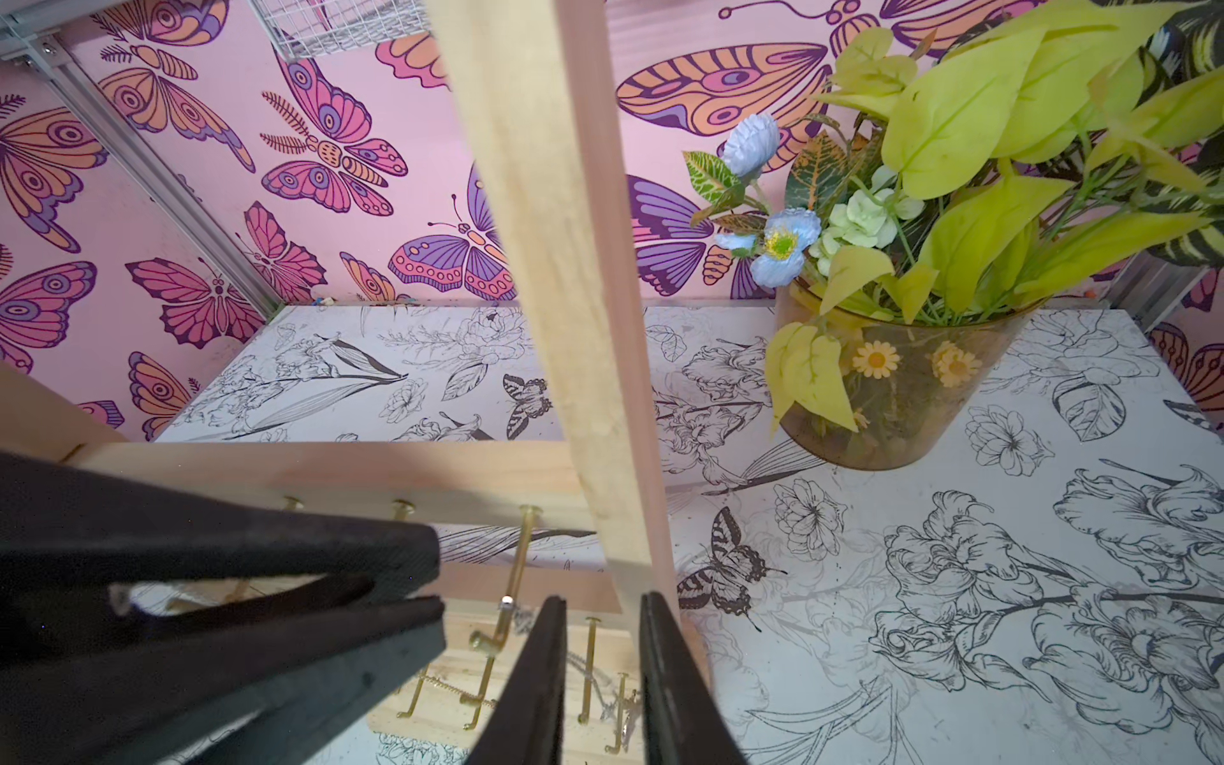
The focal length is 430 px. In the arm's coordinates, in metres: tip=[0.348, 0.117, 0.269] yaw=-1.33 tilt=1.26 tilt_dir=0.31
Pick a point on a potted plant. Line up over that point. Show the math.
Potted plant: pixel (1005, 173)
Spot straight below the gripper: (688, 761)
Gap right in the image: about 0.220 m
Gap up in the image: about 0.213 m
Image right, in the arm's axes = (cos(yaw), sin(yaw)) = (cos(-1.33), sin(-1.33)) = (0.238, -0.971)
Image up, in the arm's axes = (-sin(yaw), cos(yaw)) = (0.971, 0.238)
Move = gap right * image right + gap up * image up = 0.220 * (0.238, -0.971) + 0.213 * (0.971, 0.238) = (0.259, -0.163) m
Target = tip + move = (0.348, 0.117) + (0.259, -0.163) = (0.607, -0.046) m
Distance to move = sqrt(0.259^2 + (-0.163)^2) = 0.306 m
Lined up to begin with (within 0.02 m)? 0.306 >= 0.02, so no
